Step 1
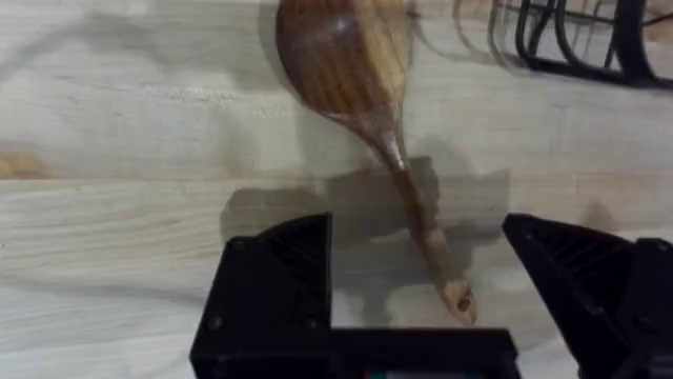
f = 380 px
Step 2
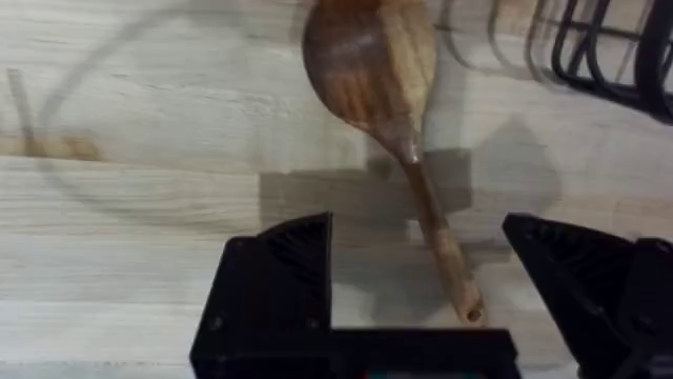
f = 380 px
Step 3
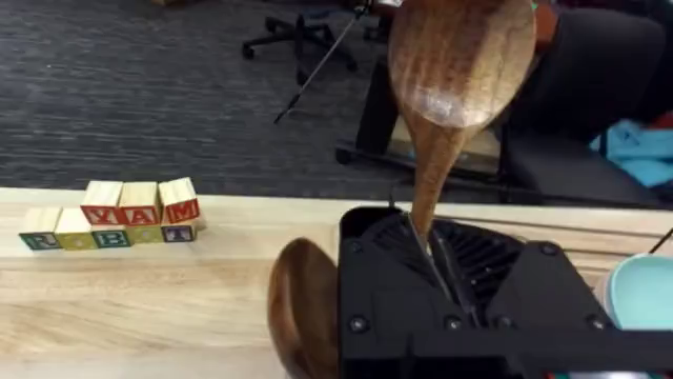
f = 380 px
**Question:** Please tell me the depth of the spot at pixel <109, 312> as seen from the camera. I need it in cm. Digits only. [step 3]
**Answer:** 34.3

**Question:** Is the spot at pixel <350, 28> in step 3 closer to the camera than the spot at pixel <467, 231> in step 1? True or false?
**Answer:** False.

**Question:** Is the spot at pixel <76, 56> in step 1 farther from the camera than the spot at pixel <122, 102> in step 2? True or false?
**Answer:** False.

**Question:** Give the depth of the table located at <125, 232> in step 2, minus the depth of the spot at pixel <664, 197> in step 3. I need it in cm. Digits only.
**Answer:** -115.2

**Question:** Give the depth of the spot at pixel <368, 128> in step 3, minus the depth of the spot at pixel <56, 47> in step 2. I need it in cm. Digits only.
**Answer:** 153.2

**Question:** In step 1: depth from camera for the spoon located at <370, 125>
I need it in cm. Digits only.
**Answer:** 21.0

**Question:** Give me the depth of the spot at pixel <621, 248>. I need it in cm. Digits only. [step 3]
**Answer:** 49.7

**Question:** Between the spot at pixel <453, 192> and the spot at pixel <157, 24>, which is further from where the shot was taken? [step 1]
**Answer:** spot at pixel <453, 192>

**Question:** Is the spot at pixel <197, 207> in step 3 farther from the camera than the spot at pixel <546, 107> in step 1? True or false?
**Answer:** True.

